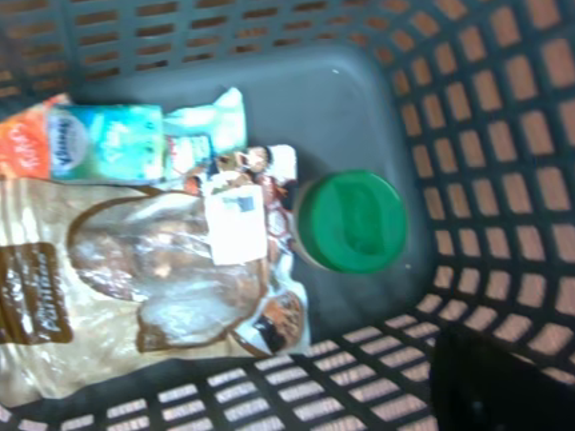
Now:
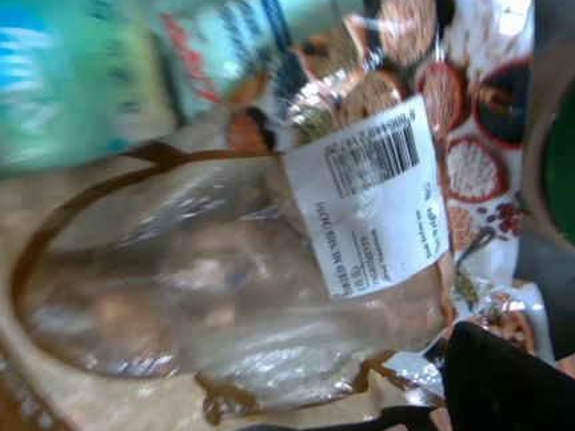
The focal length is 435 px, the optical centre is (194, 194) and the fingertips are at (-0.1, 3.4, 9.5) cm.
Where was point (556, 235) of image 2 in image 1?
[307, 256]
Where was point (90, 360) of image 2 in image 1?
[94, 278]
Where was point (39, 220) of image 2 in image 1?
[86, 207]
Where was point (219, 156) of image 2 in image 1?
[179, 192]
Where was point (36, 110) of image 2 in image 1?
[114, 153]
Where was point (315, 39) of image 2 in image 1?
[224, 156]
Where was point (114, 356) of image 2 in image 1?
[107, 279]
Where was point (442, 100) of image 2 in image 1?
[268, 191]
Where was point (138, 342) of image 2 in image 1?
[121, 273]
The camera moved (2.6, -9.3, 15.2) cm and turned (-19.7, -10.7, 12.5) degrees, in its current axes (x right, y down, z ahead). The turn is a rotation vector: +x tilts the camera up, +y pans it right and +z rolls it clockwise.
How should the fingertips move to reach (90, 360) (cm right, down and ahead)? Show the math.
In image 1: (94, 278)
Lens distortion: small
Without the rotation = (94, 278) rotated by (19.7, 10.7, -12.5) degrees = (181, 138)
Parallax in y = 138 - 360 = -222 px
Pixels from centre = 138 - 194 = -56 px
Depth = (focal length * move down - pixels from centre * move ahead) / parallax = (435 * (-9.3) - (-56) * 15.2) / (-222) = (-4045.5 - (-851.2)) / (-222) = -3194.3 / (-222) = 14.4 cm
Right of the camera = (x - centre x) * depth / focal length = (90 - 194) * 14.4 / 435 = -3.4 cm
Down from the camera = (y - centre y) * depth / focal length = (360 - 194) * 14.4 / 435 = 5.5 cm
Offset = (right, down, depth) - fingertips = (-3.4, 5.5, 14.4) - (-0.1, 3.4, 9.5) = (-3.3, 2.1, 4.9) cm
Between the fingers? no
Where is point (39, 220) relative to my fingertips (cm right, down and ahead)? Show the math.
In image 1: (86, 207)
Lens distortion: small
Without the rotation = (86, 207) rotated by (19.7, 10.7, -12.5) degrees = (156, 71)
Parallax in y = 71 - 220 = -149 px
Pixels from centre = 71 - 194 = -123 px
Depth = (focal length * move down - pixels from centre * move ahead) / parallax = (435 * (-9.3) - (-123) * 15.2) / (-149) = (-4045.5 - (-1869.6)) / (-149) = -2175.9 / (-149) = 14.6 cm
Right of the camera = (x - centre x) * depth / focal length = (39 - 194) * 14.6 / 435 = -5.2 cm
Down from the camera = (y - centre y) * depth / focal length = (220 - 194) * 14.6 / 435 = 0.9 cm
Offset = (right, down, depth) - fingertips = (-5.2, 0.9, 14.6) - (-0.1, 3.4, 9.5) = (-5.1, -2.5, 5.1) cm
Between the fingers? no
